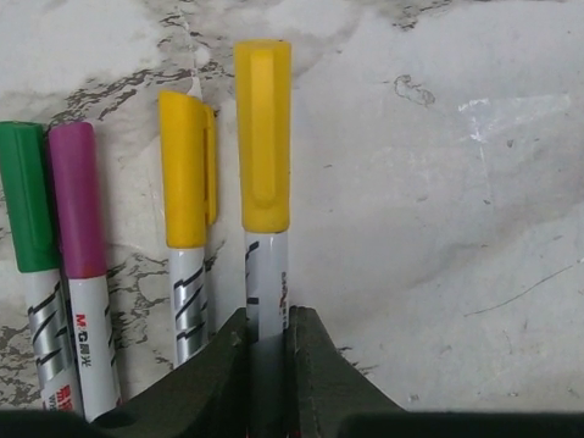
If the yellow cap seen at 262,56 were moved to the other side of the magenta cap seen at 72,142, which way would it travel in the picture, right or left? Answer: left
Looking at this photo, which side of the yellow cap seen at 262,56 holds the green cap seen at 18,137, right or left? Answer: left
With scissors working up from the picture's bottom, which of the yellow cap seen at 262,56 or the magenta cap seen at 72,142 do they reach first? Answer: the magenta cap
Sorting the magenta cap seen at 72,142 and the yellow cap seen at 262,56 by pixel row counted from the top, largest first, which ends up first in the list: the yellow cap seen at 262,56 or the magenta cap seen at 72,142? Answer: the magenta cap
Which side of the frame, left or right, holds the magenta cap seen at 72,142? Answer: left
